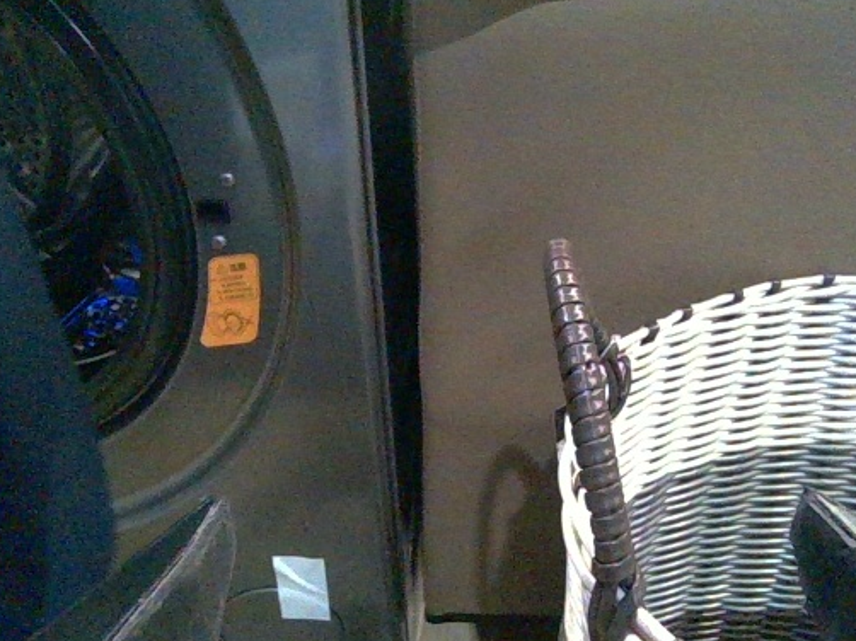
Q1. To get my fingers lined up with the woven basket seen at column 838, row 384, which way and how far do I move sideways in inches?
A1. 9.7 to the right

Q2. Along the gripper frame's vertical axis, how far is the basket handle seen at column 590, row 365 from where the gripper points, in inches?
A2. 1.3 down

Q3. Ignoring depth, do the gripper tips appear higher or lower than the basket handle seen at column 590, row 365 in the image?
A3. Lower

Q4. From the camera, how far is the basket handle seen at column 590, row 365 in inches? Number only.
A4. 7.9

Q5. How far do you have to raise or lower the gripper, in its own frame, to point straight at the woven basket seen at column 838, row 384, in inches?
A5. 6.4 down

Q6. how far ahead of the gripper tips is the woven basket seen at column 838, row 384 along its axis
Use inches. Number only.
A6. 11.5

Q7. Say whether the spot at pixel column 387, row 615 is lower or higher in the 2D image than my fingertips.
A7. Lower

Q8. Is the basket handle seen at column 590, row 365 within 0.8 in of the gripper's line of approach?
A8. No

